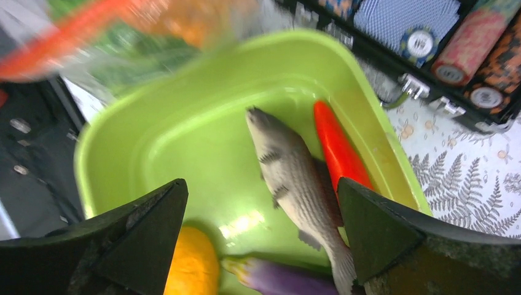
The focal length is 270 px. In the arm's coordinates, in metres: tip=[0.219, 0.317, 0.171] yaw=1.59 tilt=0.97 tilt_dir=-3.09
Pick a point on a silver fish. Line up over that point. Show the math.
Silver fish: at (286, 160)
Where the gripper would land: (269, 179)
Offset right in the picture ≈ 0.017 m
Offset up in the picture ≈ 0.020 m
Picture right, in the arm's axes = (cos(yaw), sin(yaw)) = (cos(1.59), sin(1.59)) = (-0.019, 1.000)
Picture up, in the arm's axes = (-sin(yaw), cos(yaw)) = (-1.000, -0.019)
Move = offset right × picture right + offset up × picture up = 0.017 × (-0.019, 1.000) + 0.020 × (-1.000, -0.019) = (-0.020, 0.017) m
Goal = tip + move = (0.219, 0.317) + (-0.020, 0.017) = (0.199, 0.334) m
Length of the move = √((-0.020)² + 0.017²) = 0.026 m
Lined up before the move (within 0.02 m)? 0.026 ≥ 0.02, so no
